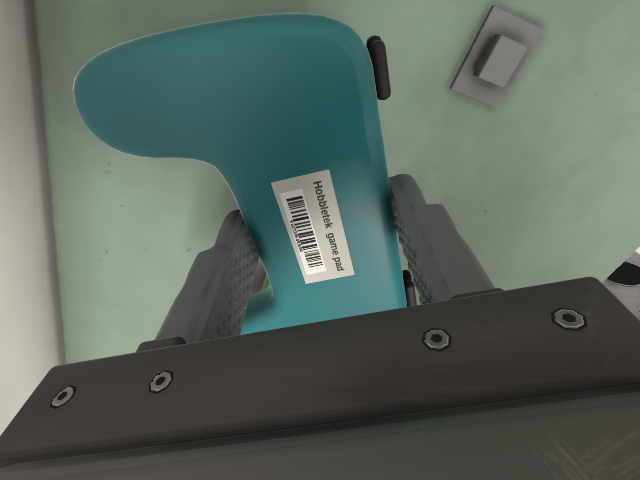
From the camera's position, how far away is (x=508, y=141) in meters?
0.20

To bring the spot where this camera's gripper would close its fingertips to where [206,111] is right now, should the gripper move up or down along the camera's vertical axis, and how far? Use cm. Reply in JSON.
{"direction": "up", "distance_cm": 3.0}

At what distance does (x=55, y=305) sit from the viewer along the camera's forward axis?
0.28 m

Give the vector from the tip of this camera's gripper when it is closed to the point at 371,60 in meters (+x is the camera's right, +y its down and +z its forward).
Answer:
(0.016, -0.045, -0.041)

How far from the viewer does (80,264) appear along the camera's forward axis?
254 mm

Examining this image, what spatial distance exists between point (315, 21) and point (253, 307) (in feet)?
0.41

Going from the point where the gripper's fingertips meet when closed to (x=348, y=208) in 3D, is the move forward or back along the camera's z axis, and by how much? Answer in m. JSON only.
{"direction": "back", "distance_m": 0.019}

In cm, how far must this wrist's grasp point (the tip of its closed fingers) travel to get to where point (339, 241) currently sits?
1.8

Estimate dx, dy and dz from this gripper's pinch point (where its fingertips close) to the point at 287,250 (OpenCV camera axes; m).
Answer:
(-0.014, 0.017, -0.008)

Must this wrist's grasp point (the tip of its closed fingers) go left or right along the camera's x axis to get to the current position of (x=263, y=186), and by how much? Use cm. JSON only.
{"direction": "left", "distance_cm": 2.1}

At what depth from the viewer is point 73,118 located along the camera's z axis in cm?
19.7

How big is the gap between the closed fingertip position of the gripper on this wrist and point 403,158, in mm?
86

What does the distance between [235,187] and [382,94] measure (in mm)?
61

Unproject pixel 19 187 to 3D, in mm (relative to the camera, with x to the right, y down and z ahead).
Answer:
(-175, -31, 202)

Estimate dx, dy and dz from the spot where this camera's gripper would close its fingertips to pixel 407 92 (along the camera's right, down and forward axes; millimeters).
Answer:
(48, -69, 37)

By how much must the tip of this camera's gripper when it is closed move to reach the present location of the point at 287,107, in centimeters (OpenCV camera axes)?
(-1.1, -3.1, -4.0)

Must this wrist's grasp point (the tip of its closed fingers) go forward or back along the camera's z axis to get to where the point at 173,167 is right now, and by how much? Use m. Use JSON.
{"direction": "forward", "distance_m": 0.061}

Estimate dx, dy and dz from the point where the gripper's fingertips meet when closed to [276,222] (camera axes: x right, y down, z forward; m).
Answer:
(-0.018, 0.005, -0.016)

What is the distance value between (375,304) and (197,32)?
0.410 feet

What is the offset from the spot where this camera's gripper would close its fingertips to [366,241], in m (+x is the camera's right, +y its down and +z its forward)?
(0.019, 0.013, -0.011)
